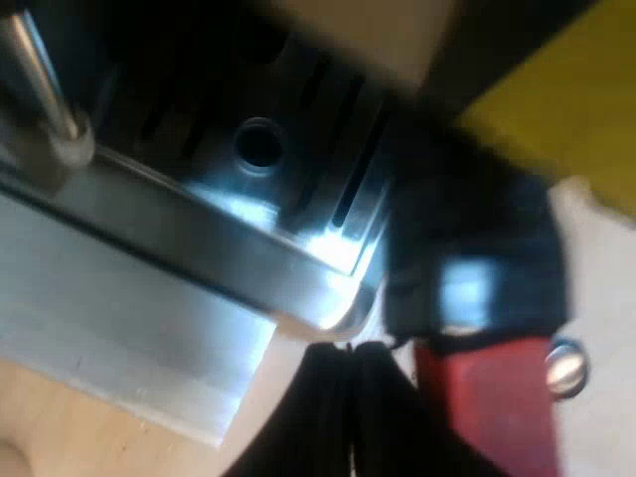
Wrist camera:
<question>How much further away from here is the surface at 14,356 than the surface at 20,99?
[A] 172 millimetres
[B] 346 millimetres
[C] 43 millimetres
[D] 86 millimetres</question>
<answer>C</answer>
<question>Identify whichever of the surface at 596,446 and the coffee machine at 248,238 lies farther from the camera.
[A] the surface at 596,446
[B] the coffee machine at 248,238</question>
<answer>A</answer>
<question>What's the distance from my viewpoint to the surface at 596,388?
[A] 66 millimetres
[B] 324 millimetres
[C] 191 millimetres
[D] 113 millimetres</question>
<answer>B</answer>
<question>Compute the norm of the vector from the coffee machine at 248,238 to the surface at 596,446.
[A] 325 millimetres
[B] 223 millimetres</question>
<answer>B</answer>
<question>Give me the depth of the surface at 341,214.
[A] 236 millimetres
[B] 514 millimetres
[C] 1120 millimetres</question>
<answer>A</answer>
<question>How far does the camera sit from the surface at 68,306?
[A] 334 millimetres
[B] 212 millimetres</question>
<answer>B</answer>
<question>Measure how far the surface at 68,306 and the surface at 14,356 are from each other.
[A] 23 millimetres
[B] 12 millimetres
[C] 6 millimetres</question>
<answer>A</answer>
